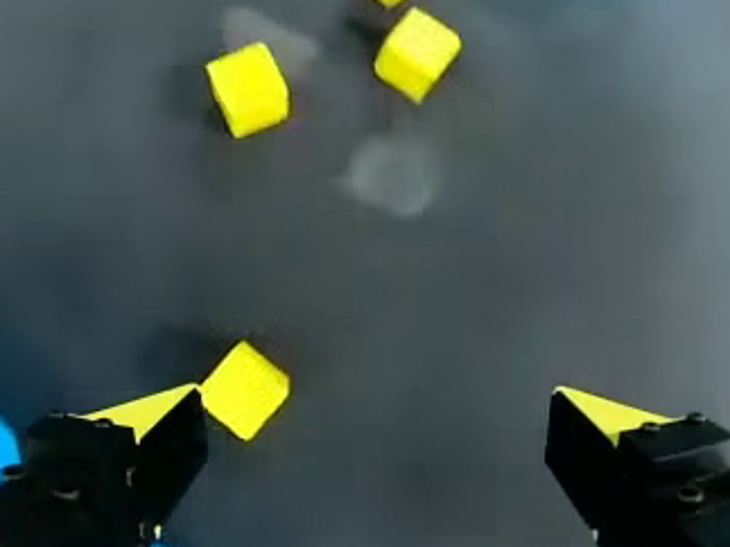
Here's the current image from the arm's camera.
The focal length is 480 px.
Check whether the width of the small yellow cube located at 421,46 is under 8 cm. Yes
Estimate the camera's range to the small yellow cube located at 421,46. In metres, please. 0.230 m
